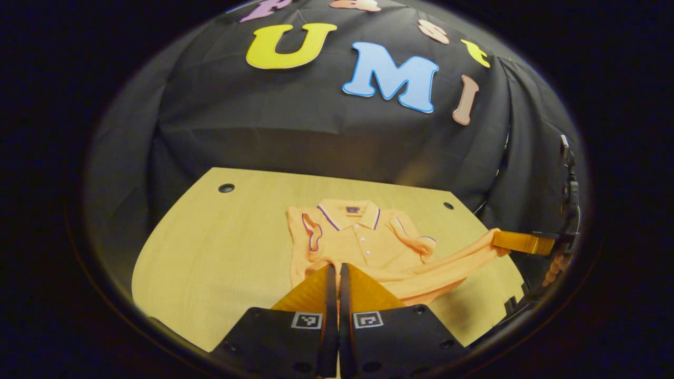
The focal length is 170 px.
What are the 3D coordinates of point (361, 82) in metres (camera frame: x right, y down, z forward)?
(0.086, -0.447, 0.469)

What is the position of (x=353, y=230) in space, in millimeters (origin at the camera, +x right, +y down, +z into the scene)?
(40, 107, 415)

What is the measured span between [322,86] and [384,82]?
22.4 centimetres

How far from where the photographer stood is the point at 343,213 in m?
0.472

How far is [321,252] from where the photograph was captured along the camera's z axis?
0.335 meters

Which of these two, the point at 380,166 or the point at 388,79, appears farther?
the point at 380,166

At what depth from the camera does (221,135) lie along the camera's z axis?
528mm

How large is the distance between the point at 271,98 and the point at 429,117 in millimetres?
616

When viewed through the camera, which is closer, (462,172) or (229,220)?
(229,220)

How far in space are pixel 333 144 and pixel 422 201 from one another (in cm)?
43.2

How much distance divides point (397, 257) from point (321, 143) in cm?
48.9

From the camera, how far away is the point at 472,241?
0.417 m

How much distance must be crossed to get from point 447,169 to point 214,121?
1.065 m

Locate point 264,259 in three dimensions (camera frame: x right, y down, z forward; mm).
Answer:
(-149, 151, 296)

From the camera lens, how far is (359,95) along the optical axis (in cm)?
50.1

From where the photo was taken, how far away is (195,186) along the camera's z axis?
454 millimetres

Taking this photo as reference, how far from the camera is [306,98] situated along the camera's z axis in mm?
498

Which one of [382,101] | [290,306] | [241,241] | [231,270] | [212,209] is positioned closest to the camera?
[290,306]

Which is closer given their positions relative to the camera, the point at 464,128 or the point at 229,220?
the point at 229,220

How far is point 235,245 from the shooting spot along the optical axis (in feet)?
1.006

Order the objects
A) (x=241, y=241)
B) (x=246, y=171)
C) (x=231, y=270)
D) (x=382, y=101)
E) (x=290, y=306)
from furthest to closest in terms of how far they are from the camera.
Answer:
1. (x=246, y=171)
2. (x=382, y=101)
3. (x=241, y=241)
4. (x=231, y=270)
5. (x=290, y=306)

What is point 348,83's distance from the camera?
472mm

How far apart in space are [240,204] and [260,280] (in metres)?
0.276
